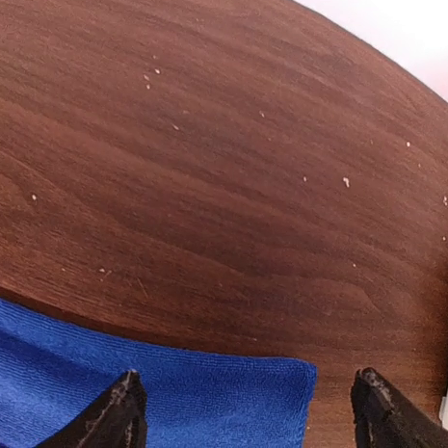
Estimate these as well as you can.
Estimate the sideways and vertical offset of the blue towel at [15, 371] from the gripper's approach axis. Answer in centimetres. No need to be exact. 10 cm to the left, 2 cm down
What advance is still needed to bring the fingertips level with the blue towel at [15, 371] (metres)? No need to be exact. 0.01 m
